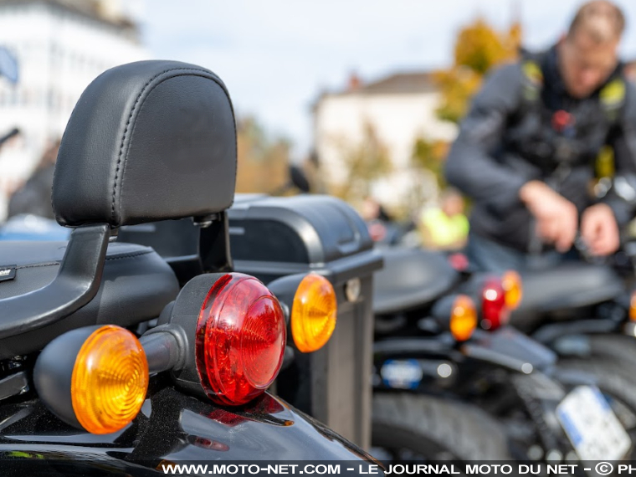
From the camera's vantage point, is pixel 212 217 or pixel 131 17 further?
pixel 131 17

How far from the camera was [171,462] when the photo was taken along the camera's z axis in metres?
1.04

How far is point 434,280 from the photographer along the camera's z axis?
2641mm

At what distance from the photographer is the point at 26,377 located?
1.17 meters

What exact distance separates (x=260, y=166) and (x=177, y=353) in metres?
34.0

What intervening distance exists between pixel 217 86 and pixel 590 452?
1.71 meters

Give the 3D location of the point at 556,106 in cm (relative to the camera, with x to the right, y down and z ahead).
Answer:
(112, -62, 353)

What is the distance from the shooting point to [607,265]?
11.2 ft

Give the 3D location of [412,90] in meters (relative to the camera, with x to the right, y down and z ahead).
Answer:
(7.04, -10.96, 55.44)

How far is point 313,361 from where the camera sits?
5.83 feet

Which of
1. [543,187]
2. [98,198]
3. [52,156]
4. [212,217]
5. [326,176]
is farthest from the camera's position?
[326,176]

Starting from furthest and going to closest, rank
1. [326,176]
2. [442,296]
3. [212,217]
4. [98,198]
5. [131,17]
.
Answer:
1. [131,17]
2. [326,176]
3. [442,296]
4. [212,217]
5. [98,198]

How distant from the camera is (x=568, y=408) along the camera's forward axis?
234cm

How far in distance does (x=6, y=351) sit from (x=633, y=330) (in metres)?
3.00

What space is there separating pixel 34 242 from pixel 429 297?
1507 millimetres

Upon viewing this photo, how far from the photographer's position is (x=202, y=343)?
1.16 meters

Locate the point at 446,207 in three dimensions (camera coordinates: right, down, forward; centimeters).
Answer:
(148, -36, 865)

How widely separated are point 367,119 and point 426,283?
43.4 meters

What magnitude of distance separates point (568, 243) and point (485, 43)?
53.3ft

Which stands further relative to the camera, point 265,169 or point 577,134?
point 265,169

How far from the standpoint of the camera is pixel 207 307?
1163 millimetres

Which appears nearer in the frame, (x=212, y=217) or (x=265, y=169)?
(x=212, y=217)

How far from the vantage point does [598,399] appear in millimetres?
2514
